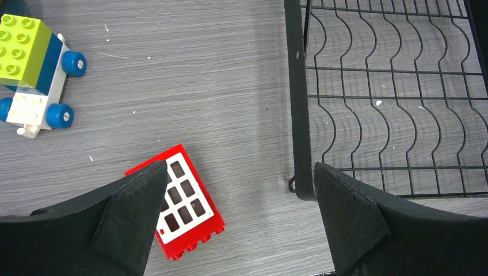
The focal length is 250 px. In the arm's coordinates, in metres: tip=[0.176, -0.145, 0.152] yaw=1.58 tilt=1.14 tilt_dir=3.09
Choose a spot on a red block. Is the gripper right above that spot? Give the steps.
Red block: at (190, 218)
Going straight down, the gripper lands at: (223, 186)
Error right in the picture ~ -0.034 m
Error up in the picture ~ -0.034 m
Picture right, in the arm's axes = (cos(yaw), sin(yaw)) = (cos(1.58), sin(1.58)) = (-0.009, 1.000)
Picture up, in the arm's axes = (-sin(yaw), cos(yaw)) = (-1.000, -0.009)
Move = error right * picture right + error up * picture up = -0.034 * (-0.009, 1.000) + (-0.034) * (-1.000, -0.009) = (0.034, -0.034) m
New position = tip + move = (0.176, -0.145) + (0.034, -0.034) = (0.210, -0.179) m
Length of the move = sqrt(0.034**2 + (-0.034)**2) = 0.048 m
Lined up (within 0.02 m)? 0.048 >= 0.02, so no
